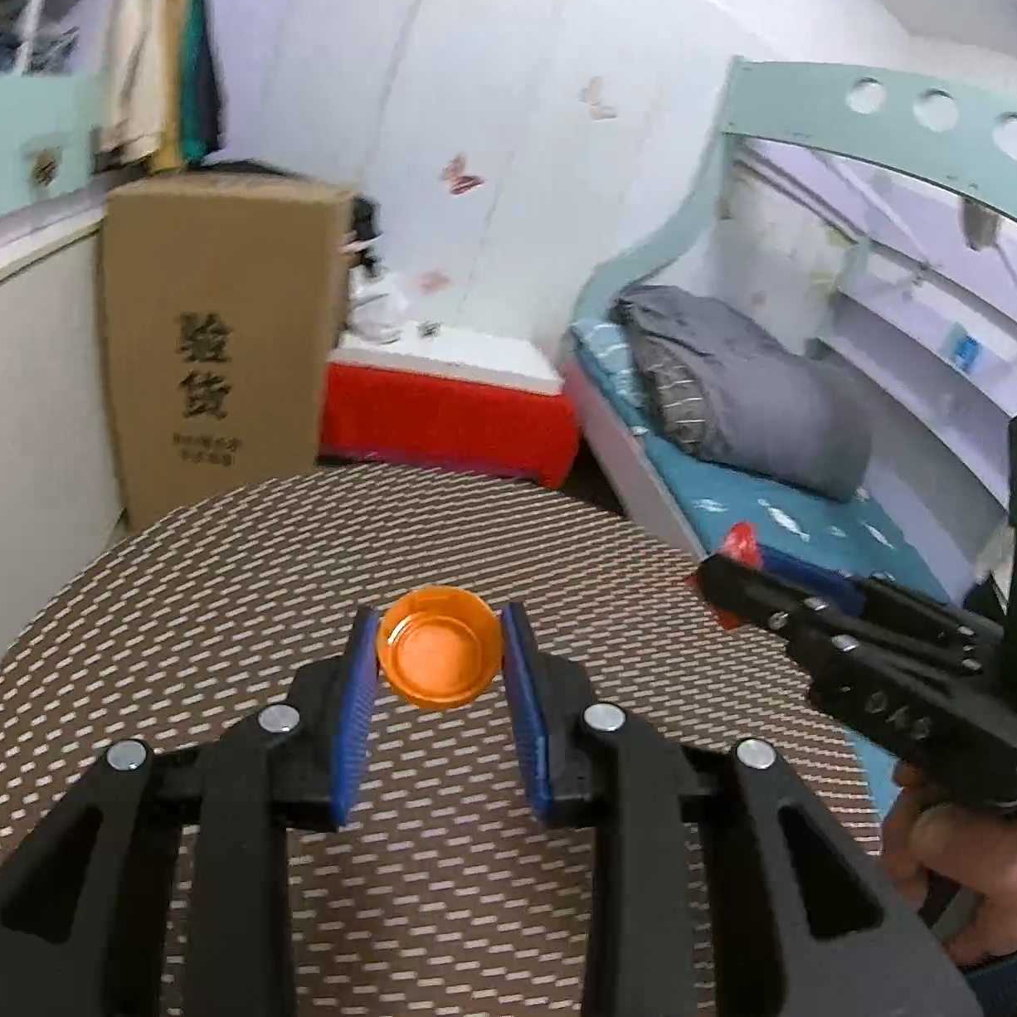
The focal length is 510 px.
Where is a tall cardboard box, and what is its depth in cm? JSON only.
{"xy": [222, 273], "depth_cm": 76.5}
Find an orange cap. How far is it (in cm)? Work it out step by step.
Position in the image: (439, 640)
Edges: (439, 586), (439, 708)
Apparent span = 708 - 586 = 122 px
Physical span ~ 3.1 cm
Distance = focal length * physical span / apparent span = 510 * 3.1 / 122 = 13.0 cm
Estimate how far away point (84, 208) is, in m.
0.721
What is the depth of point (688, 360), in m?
1.197
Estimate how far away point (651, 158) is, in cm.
127.8
